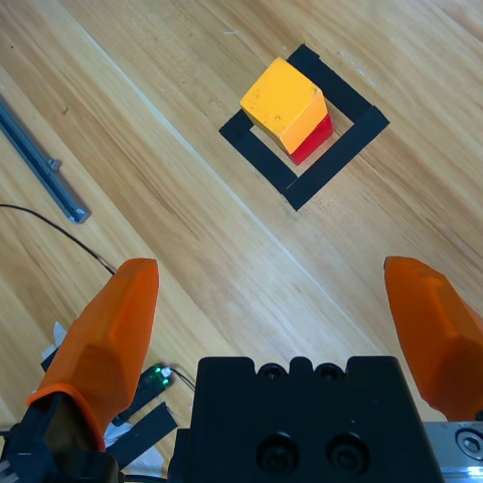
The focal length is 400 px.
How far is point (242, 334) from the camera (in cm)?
33.6
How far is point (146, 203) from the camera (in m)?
0.36
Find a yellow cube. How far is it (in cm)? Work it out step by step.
Position in the image: (284, 103)
Opposite edges: (258, 80), (313, 130)
Size in the image = √((313 - 258)² + (130 - 80)²) = 74 px
Actual size ≈ 5.1 cm
Distance from the camera = focal length × actual size / size in the image = 400 × 5.1 / 74 = 27.6 cm
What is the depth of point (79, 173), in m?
0.39
